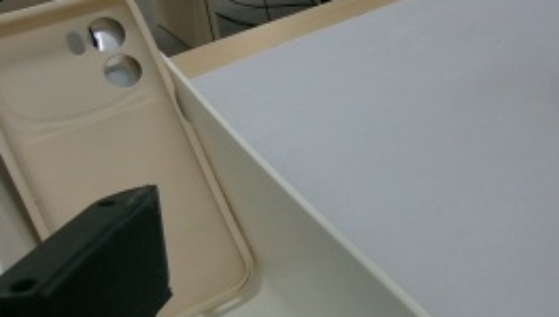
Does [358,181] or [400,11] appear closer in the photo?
[358,181]

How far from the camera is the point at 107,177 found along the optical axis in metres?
0.238

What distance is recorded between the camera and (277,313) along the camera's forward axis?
0.232 m

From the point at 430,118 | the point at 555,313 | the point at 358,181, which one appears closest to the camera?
the point at 555,313

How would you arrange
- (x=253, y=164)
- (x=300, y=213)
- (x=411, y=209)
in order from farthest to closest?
(x=411, y=209) → (x=253, y=164) → (x=300, y=213)

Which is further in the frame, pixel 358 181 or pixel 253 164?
pixel 358 181

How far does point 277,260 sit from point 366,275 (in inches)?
3.24

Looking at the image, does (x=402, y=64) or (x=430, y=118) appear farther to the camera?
(x=402, y=64)

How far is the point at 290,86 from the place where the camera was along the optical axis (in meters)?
0.410

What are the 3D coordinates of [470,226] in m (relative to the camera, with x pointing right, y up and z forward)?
(0.114, -0.040, 0.262)

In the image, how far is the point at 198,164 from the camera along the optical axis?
0.816ft

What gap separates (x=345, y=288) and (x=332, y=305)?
0.072ft

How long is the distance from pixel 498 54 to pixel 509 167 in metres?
0.170

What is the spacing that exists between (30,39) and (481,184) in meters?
0.268

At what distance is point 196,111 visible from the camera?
23.2 centimetres

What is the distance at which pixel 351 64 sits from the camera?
0.430 meters

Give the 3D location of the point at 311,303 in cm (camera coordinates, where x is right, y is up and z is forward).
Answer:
(1.4, -6.2, 19.7)

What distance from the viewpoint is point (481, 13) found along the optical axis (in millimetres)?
491

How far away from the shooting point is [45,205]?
229mm

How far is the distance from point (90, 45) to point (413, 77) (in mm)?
265

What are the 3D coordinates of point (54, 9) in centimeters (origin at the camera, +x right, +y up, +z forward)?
(-10.8, 7.2, 23.9)

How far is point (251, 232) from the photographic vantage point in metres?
0.234

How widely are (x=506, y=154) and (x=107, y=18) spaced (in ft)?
0.868
